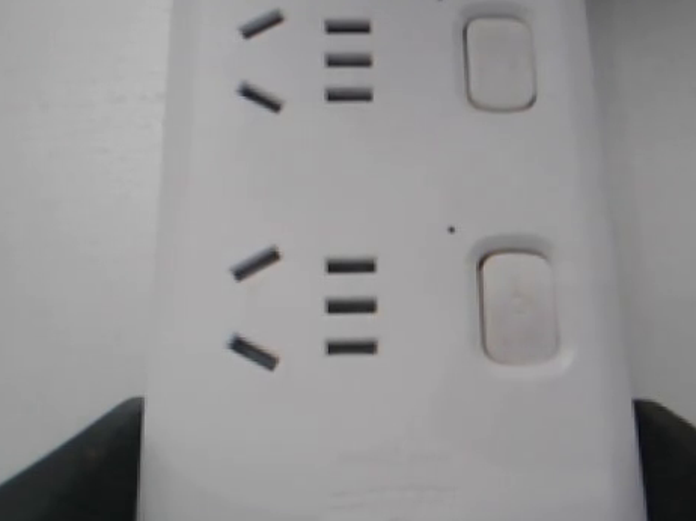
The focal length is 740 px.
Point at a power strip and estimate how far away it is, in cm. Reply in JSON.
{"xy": [392, 484], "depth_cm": 9.8}
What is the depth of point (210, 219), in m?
0.108
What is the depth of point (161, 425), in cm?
10.0
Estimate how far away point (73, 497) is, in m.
0.087
